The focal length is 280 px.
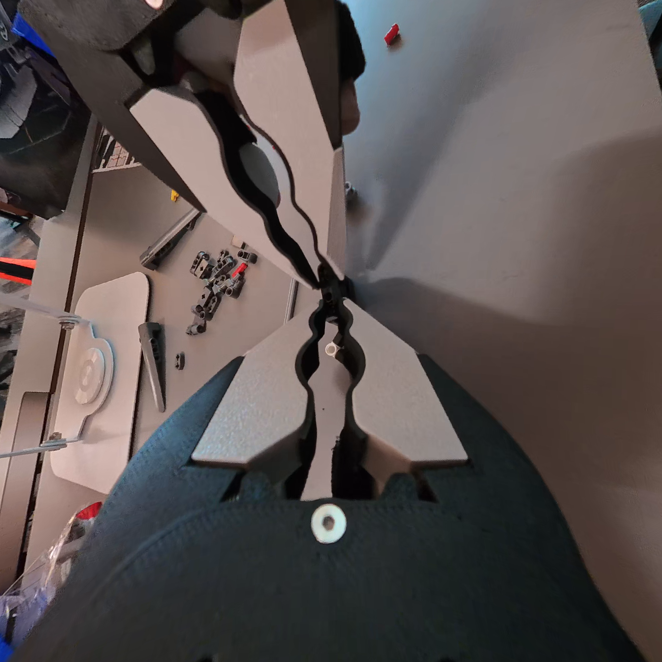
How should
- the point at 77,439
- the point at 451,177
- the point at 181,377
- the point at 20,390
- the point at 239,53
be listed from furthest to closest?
the point at 20,390 > the point at 77,439 > the point at 181,377 > the point at 451,177 > the point at 239,53

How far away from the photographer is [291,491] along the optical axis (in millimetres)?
177

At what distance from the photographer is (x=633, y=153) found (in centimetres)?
12.5

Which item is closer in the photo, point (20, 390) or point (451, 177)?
point (451, 177)

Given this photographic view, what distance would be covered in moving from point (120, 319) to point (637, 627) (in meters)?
0.42

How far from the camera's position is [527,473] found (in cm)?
6.1

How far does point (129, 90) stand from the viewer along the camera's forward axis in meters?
0.10

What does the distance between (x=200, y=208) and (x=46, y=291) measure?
50.8cm

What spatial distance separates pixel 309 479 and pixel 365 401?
12.3cm

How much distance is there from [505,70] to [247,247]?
20.3 centimetres

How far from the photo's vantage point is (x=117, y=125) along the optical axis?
10.4 cm

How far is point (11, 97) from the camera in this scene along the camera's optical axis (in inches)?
15.67

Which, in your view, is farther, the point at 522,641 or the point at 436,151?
the point at 436,151

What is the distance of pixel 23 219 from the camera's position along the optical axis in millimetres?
3098

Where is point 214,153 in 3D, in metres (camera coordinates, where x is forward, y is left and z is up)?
(0.107, 0.045, 0.068)

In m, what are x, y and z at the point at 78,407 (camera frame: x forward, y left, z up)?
(0.317, 0.289, -0.087)

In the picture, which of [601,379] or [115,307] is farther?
[115,307]

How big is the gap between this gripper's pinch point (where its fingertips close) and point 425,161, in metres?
0.11

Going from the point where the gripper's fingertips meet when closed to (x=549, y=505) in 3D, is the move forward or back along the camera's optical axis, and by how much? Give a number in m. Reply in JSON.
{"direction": "back", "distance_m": 0.096}

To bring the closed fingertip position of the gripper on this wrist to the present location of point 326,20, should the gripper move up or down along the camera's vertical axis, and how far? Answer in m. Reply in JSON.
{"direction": "up", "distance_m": 0.074}

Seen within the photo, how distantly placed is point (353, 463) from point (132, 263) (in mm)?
335

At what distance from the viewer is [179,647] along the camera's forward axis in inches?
1.46

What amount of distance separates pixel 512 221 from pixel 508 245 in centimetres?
1.3

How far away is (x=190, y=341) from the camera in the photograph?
25.2 cm

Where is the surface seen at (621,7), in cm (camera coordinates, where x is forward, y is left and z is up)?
(13.6, -14.2, 15.8)

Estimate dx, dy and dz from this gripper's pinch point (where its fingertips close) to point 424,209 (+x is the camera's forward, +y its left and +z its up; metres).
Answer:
(0.016, -0.056, 0.058)

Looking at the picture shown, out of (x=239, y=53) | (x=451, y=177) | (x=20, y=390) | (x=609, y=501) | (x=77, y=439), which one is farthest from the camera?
(x=20, y=390)
